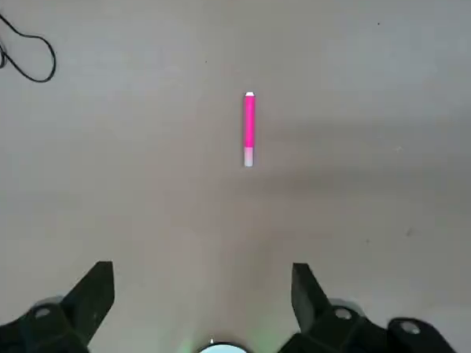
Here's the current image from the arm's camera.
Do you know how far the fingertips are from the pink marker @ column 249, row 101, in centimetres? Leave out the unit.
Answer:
41.9
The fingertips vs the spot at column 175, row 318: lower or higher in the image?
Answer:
higher
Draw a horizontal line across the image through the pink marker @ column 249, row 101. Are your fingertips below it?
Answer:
yes
